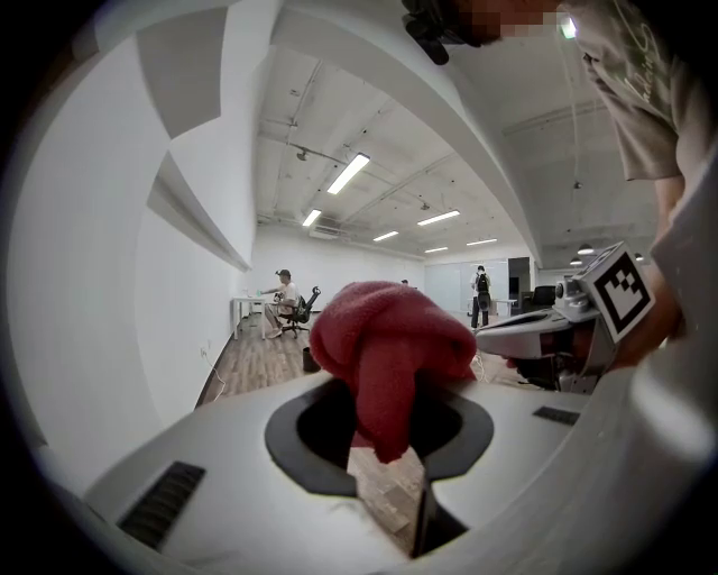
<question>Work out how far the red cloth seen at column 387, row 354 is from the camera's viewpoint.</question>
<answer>0.2 ft</answer>
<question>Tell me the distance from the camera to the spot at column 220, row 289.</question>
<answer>5.9 ft</answer>
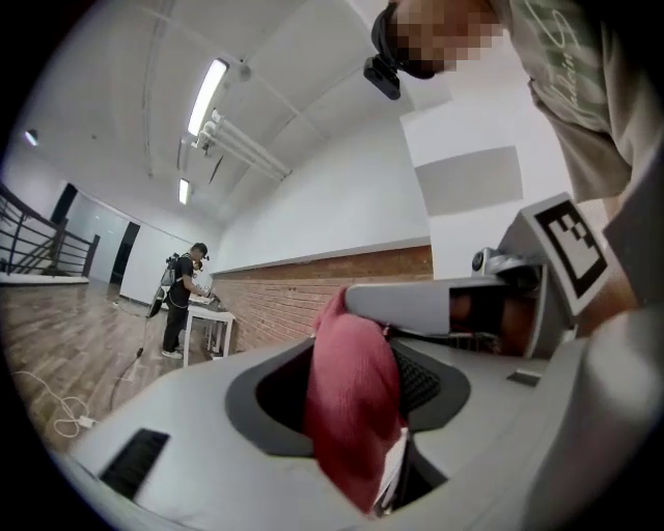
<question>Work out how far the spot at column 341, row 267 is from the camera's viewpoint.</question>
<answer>3.4 ft</answer>
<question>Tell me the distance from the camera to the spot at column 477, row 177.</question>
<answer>1.4 ft</answer>
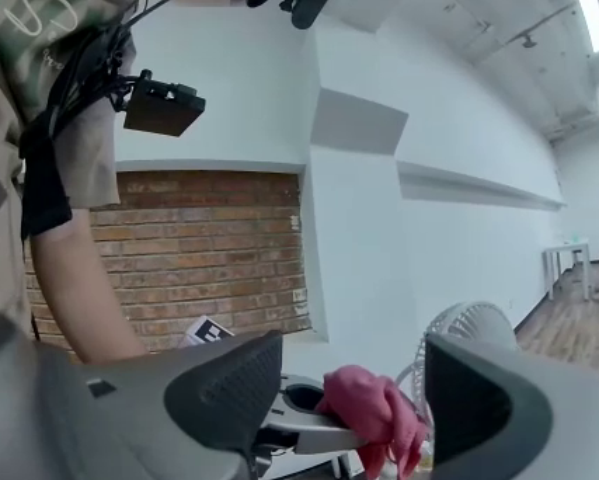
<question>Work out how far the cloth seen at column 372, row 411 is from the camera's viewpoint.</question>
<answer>0.4 ft</answer>
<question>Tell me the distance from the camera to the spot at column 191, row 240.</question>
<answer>2.6 ft</answer>
